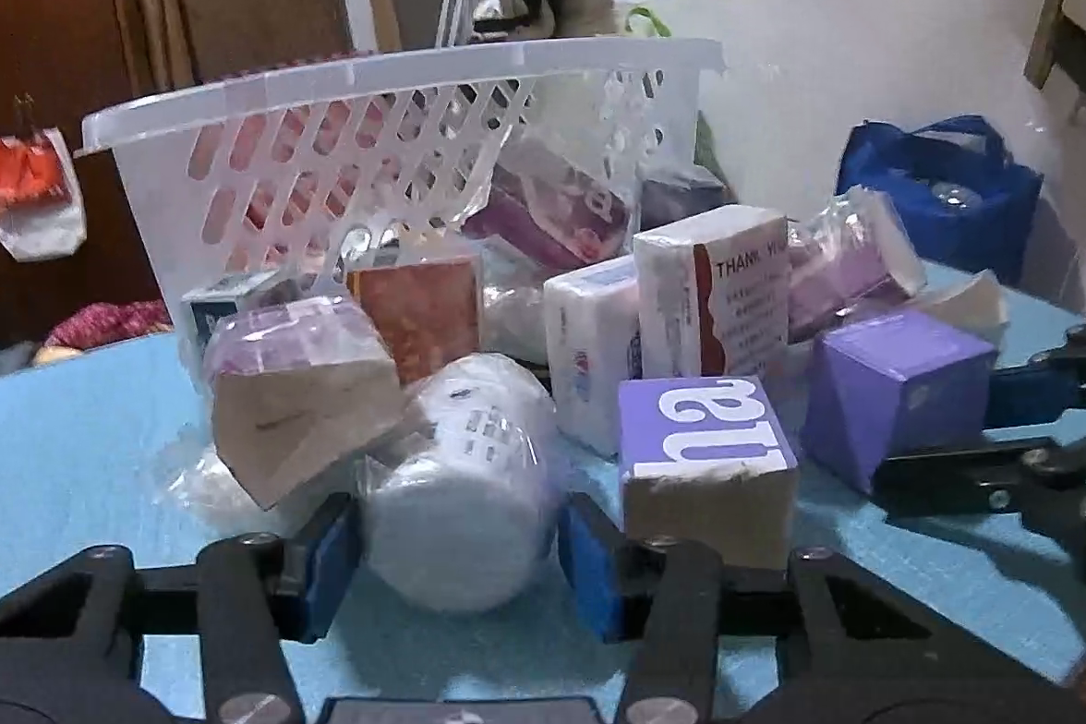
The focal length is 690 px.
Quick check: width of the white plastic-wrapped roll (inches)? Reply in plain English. Looks like 1.6 inches.
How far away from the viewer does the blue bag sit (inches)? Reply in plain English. Around 20.7 inches.
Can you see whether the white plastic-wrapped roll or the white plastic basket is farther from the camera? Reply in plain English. Looks like the white plastic basket.
